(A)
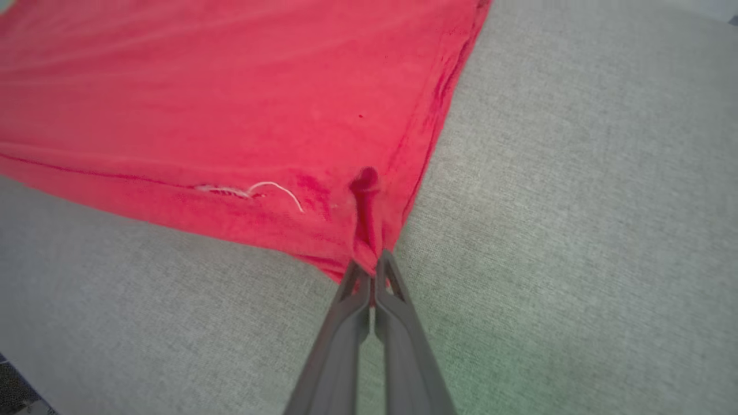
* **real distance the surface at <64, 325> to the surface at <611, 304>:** 274 mm
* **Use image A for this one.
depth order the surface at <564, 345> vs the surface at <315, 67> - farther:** the surface at <315, 67>
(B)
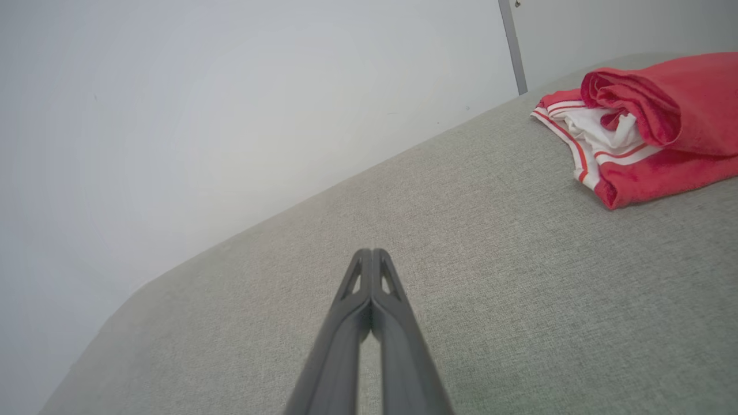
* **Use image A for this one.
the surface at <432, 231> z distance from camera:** 141 mm
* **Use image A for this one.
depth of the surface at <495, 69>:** 176 mm
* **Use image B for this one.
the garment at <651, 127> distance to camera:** 178 mm
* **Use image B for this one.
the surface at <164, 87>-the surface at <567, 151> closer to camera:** the surface at <567, 151>
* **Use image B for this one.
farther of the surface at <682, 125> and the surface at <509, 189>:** the surface at <509, 189>
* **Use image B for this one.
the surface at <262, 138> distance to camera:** 571 mm
